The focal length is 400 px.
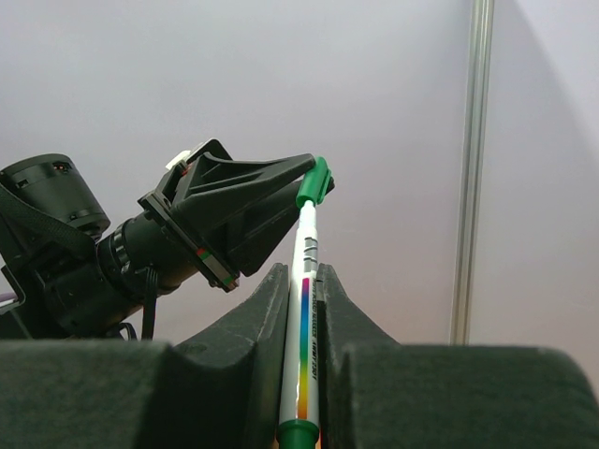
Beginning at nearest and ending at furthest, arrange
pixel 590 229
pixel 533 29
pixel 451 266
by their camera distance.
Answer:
1. pixel 590 229
2. pixel 533 29
3. pixel 451 266

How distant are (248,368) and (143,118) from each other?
66.2 cm

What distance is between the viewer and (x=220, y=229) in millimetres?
248

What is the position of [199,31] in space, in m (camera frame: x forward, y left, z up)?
(0.655, 0.160, 0.312)

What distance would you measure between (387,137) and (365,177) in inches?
3.51

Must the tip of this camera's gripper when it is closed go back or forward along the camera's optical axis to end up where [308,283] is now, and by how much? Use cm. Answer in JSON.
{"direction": "back", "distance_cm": 2.0}

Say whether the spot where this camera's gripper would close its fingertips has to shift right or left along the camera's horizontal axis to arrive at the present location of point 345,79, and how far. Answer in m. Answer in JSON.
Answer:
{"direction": "right", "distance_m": 0.082}

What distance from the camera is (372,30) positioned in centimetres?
72.2

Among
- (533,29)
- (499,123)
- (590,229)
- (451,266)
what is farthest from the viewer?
(451,266)

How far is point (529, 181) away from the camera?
0.75 metres

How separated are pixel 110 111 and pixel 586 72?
0.78m

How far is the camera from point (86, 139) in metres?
0.65

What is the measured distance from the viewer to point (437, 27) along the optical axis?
762 mm

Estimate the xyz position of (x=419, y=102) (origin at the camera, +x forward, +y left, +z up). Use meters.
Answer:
(0.780, -0.238, 0.241)

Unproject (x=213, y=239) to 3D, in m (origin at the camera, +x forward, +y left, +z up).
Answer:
(0.243, 0.051, -0.009)

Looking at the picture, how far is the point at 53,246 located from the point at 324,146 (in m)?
0.52

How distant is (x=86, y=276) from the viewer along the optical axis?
27.5cm

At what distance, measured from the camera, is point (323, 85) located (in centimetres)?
70.9

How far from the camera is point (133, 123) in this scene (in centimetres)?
65.1

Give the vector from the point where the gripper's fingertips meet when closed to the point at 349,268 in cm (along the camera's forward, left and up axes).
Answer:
(63.3, -9.6, -6.8)

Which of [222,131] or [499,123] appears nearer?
[222,131]

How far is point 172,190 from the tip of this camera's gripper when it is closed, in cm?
15.8

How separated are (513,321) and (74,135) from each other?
2.878ft

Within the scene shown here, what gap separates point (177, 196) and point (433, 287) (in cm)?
75.1

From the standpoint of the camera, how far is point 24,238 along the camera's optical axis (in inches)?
10.85

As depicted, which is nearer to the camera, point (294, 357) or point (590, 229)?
point (294, 357)
